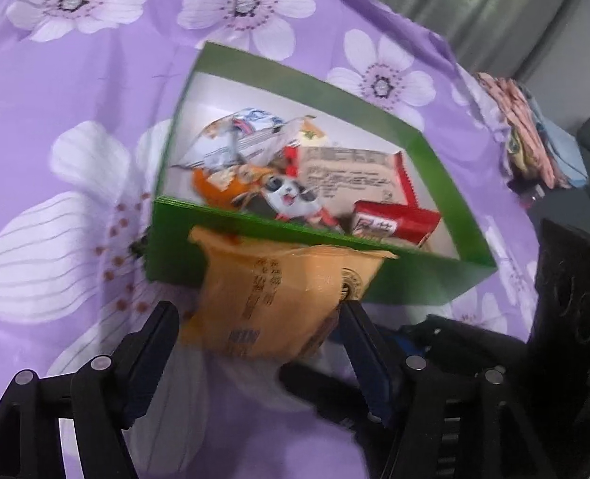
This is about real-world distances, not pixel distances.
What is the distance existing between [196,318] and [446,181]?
10.91 inches

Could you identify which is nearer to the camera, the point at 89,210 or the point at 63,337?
the point at 63,337

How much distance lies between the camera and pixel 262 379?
5.77 inches

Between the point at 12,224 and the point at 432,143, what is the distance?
0.650 meters

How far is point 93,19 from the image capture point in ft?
0.857

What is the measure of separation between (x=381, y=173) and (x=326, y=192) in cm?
4.5

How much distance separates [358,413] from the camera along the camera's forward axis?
98mm

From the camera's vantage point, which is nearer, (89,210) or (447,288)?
(89,210)

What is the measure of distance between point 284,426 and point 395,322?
0.125 meters

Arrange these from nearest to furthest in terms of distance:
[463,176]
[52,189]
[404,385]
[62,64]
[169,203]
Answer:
[404,385] < [169,203] < [52,189] < [62,64] < [463,176]

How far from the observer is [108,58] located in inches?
8.62

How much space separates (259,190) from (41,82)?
10.01 inches

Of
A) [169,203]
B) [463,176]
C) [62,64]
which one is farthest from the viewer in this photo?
[463,176]

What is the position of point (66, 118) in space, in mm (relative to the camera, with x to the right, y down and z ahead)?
(-176, -95, 158)

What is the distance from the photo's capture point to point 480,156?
56.4 centimetres

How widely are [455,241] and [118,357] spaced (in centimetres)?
29.1

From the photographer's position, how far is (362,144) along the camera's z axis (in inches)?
13.08

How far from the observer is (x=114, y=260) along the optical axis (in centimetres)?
13.8

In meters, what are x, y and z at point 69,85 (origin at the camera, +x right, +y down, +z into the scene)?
(-0.204, -0.143, 0.178)

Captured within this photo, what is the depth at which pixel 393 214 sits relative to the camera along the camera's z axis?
0.544 ft

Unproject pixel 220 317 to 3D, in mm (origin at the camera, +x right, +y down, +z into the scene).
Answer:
(-34, 37, 129)

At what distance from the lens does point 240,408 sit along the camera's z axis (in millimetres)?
131

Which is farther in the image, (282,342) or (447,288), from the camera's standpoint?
(447,288)
